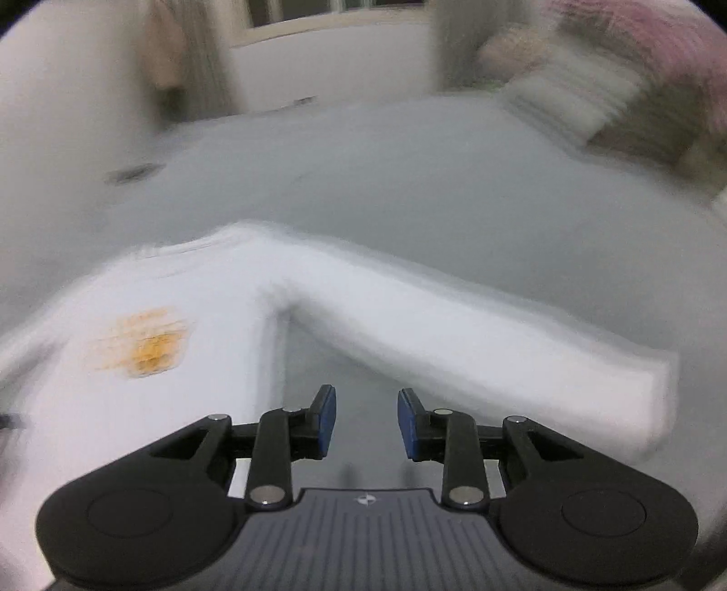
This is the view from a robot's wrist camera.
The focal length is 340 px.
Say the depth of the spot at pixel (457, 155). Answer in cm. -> roughly 59 cm
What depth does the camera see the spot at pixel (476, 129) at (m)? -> roughly 0.73 m
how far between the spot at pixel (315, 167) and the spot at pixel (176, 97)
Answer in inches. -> roughly 83 in
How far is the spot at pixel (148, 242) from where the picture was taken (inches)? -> roughly 18 in
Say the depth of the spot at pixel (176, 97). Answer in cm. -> roughly 174 cm
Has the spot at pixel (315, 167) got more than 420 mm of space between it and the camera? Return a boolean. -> true
